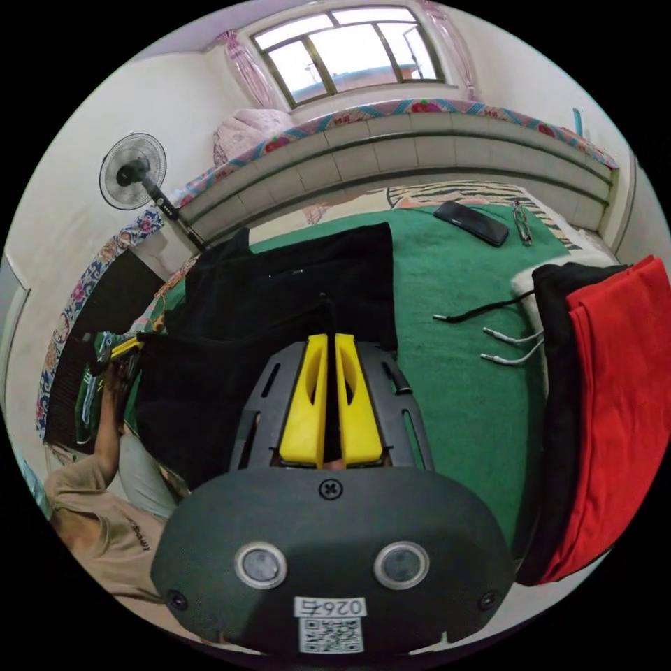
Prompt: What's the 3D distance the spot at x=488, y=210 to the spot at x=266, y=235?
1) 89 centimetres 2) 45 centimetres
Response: 1) 89 centimetres

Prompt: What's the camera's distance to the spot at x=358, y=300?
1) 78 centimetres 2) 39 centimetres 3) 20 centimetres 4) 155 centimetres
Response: 2) 39 centimetres

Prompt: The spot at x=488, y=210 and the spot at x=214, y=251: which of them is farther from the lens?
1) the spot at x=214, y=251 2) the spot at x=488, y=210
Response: 1) the spot at x=214, y=251

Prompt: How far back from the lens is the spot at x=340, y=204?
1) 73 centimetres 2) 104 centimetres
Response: 1) 73 centimetres

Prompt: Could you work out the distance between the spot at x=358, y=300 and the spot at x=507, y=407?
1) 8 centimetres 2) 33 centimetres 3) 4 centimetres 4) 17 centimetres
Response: 2) 33 centimetres

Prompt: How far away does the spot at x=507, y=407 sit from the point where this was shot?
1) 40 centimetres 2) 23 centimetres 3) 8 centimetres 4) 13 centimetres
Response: 2) 23 centimetres

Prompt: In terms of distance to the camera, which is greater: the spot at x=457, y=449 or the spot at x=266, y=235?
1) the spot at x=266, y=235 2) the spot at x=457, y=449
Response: 1) the spot at x=266, y=235

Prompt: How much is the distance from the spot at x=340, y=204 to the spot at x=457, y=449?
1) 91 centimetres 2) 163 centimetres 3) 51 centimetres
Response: 1) 91 centimetres

